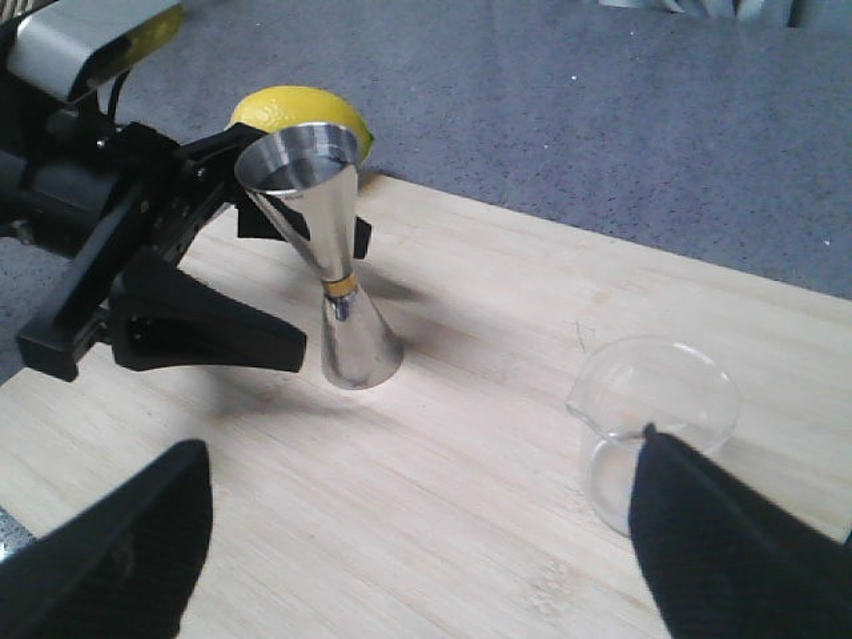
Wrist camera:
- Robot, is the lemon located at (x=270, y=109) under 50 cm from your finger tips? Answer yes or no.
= Yes
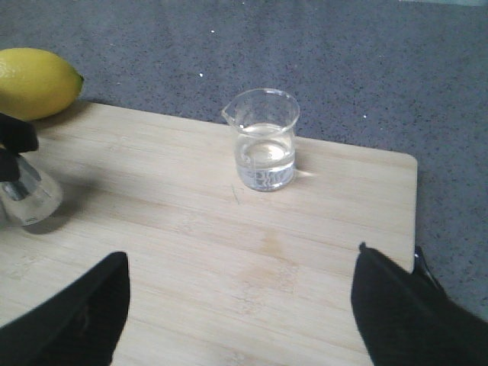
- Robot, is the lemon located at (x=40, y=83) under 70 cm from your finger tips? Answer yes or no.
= Yes
